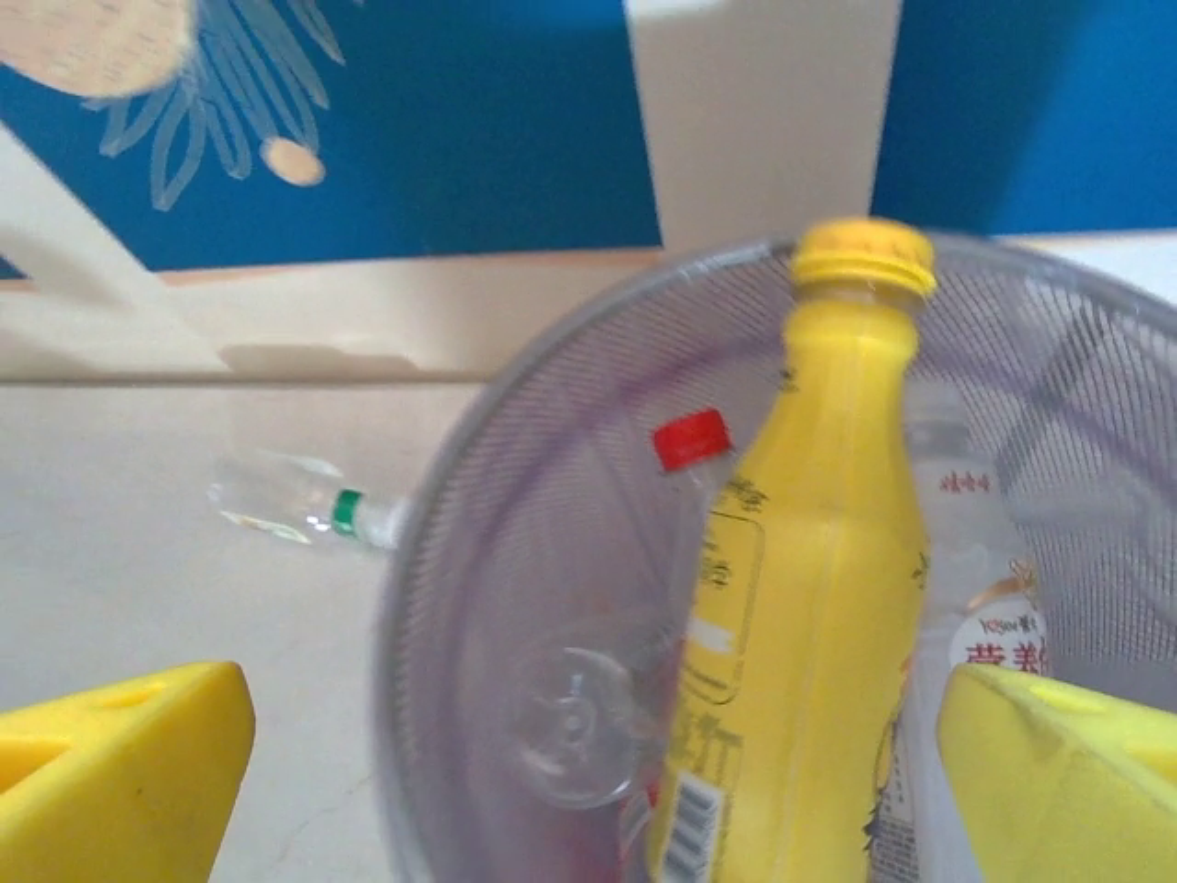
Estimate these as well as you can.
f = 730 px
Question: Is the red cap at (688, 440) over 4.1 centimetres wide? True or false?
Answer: False.

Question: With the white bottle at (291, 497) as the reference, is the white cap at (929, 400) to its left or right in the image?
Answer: Right.

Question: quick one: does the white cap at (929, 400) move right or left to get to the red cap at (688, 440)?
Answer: Left.

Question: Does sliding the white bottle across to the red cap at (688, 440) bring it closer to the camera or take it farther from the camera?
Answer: Closer.

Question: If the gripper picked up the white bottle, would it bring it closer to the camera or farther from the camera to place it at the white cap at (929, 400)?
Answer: Closer.

